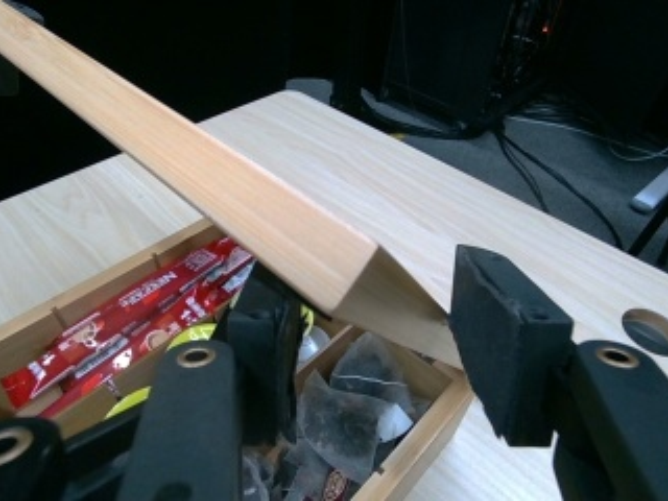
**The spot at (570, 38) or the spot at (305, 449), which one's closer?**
spot at (305, 449)

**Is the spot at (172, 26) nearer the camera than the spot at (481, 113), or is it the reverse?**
spot at (172, 26)

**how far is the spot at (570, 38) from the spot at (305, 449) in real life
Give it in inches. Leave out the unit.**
78.6

